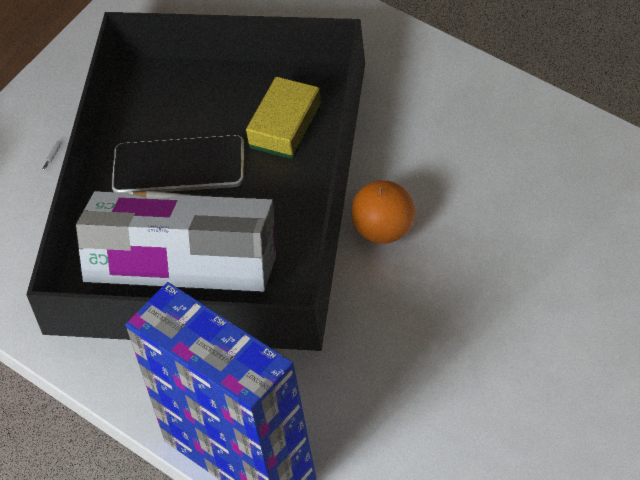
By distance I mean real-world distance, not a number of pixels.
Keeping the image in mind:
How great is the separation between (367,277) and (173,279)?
20.6 centimetres

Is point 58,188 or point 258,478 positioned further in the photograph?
point 58,188

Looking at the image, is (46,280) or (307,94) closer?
(46,280)

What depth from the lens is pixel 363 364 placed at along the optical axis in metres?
1.758

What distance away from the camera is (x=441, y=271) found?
181.8cm

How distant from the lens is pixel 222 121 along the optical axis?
1.969 metres

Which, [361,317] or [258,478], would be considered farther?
[361,317]

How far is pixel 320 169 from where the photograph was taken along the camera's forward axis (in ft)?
6.276

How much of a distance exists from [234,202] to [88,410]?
0.870 feet

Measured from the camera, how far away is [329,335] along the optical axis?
1783 mm

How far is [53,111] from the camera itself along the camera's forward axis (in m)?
2.007

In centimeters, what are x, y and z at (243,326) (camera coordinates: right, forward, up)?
(-7.8, 175.4, -8.9)

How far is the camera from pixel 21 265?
187.6cm

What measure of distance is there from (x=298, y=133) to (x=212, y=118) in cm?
11.6

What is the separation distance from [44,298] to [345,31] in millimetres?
475

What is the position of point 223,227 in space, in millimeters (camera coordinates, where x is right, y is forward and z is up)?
(-99, 1764, 13)

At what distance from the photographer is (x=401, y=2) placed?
2.972 meters
